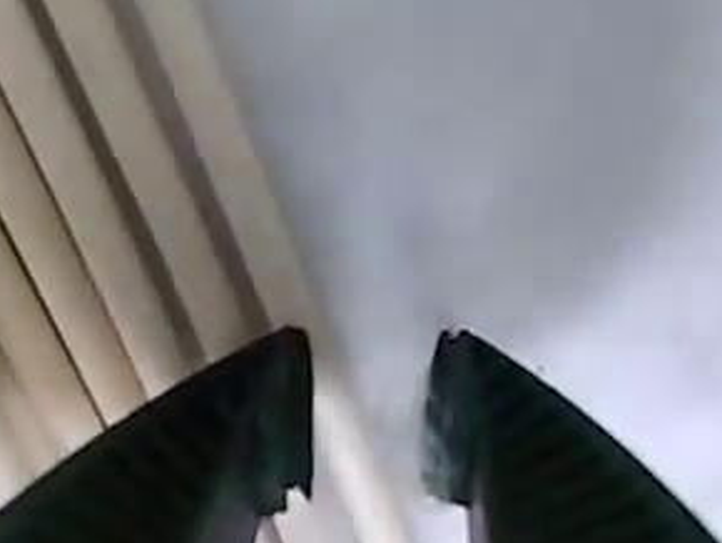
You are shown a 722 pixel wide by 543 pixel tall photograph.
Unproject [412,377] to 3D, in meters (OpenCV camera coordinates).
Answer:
(0.006, 0.013, 0.144)

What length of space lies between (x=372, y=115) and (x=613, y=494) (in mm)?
50

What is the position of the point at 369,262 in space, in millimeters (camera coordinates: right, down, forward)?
(1, -1, 136)

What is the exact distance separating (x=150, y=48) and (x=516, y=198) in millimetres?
47

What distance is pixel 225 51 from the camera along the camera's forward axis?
123 millimetres

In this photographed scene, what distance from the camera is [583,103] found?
5.16 inches

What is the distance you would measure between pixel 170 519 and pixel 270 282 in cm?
3.8

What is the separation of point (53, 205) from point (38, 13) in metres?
0.02

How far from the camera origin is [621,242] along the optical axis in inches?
5.48

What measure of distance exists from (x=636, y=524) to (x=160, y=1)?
0.225ft

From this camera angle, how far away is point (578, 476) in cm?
10.6

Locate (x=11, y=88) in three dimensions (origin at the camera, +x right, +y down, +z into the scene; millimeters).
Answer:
(-37, -19, 116)

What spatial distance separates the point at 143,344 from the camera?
5.15 inches

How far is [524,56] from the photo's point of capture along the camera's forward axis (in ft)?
0.42

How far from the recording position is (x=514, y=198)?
135mm

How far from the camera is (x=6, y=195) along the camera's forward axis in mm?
122

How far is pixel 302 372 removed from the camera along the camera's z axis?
5.08 inches

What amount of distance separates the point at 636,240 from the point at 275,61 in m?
0.05
